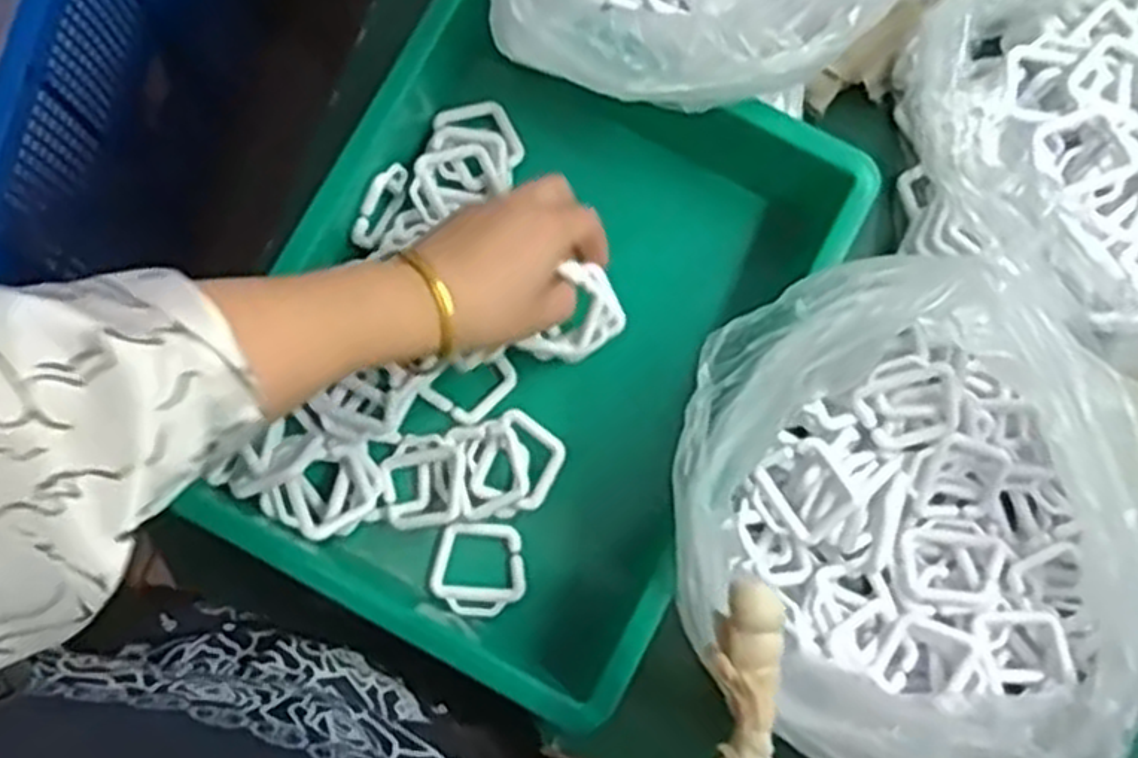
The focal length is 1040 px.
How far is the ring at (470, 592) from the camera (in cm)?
59.7
